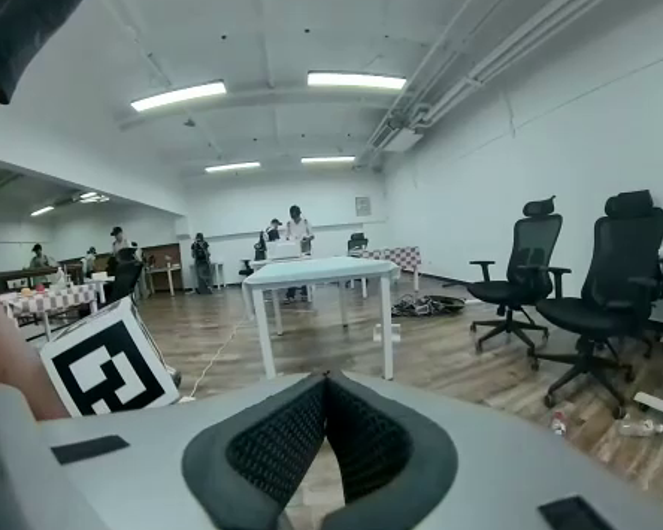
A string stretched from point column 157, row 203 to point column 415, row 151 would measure 5.8 m.
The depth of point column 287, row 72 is 2.8 m.
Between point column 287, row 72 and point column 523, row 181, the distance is 3.7 m.
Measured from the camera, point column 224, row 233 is 5.7 m away.
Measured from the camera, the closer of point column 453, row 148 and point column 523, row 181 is point column 523, row 181.
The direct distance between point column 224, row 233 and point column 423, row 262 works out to 5.0 m.
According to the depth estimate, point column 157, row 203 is 4.1 m from the camera.
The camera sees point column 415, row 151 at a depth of 4.5 m.
